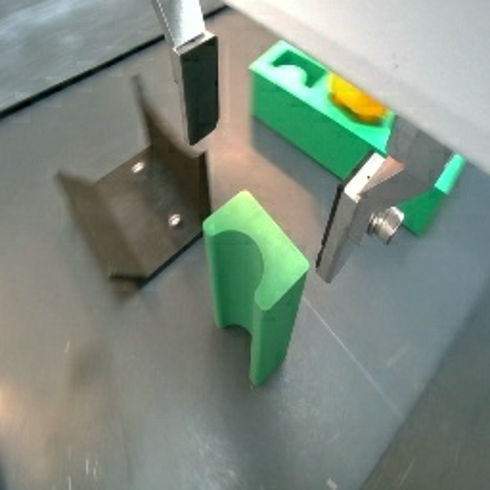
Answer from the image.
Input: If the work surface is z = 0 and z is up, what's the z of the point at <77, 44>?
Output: Roughly 1.0 inches
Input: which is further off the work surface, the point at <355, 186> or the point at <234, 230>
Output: The point at <355, 186>
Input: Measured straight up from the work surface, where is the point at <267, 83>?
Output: Roughly 1.7 inches
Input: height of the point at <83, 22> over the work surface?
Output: Roughly 1.5 inches
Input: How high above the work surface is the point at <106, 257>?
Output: Roughly 1.4 inches
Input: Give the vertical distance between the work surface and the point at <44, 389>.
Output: Roughly 0.0 inches
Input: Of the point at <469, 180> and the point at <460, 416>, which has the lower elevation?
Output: The point at <469, 180>
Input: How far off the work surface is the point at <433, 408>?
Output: Roughly 0.7 inches
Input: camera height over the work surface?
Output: Roughly 9.5 inches
